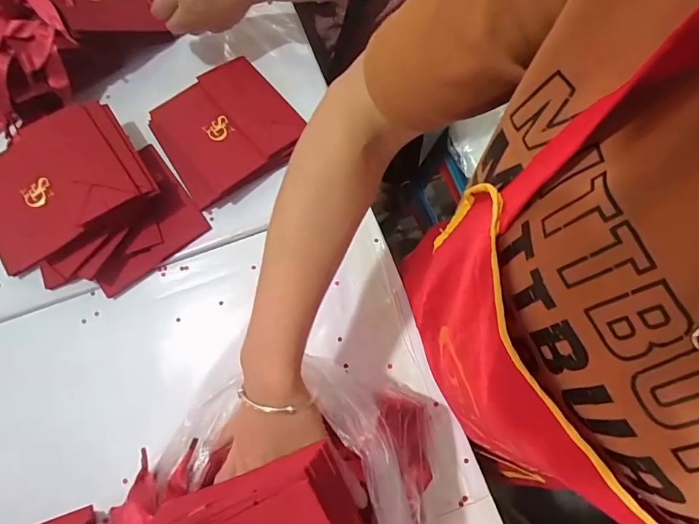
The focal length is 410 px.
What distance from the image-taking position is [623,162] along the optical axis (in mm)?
144

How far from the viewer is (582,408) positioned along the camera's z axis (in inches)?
7.00

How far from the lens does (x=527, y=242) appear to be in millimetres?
183

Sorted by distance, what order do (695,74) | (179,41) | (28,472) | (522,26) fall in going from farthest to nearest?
1. (179,41)
2. (28,472)
3. (522,26)
4. (695,74)

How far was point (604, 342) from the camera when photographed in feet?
0.52

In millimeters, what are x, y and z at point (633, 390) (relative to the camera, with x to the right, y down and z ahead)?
(106, 48, 155)

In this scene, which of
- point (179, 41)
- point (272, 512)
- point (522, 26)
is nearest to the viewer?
point (522, 26)

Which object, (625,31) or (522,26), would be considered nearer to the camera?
(625,31)

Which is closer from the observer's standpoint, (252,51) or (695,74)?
(695,74)

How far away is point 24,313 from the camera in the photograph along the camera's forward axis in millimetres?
462

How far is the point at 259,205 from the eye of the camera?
500 mm

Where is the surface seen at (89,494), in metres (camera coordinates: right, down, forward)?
(-0.268, 0.241, 0.427)

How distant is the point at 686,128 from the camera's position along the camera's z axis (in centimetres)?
12.9

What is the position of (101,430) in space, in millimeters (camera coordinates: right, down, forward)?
(-274, 185, 455)

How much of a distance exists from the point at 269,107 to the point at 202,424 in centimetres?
35.9

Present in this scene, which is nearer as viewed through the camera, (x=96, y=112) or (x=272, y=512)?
(x=272, y=512)

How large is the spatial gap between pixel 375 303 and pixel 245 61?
346mm

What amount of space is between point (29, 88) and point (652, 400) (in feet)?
2.09

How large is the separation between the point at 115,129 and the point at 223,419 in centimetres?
34.9

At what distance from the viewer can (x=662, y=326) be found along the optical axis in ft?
0.47

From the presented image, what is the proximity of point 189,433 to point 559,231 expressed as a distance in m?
0.31

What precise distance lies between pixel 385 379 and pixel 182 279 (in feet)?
0.86

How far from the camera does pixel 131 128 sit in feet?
1.71
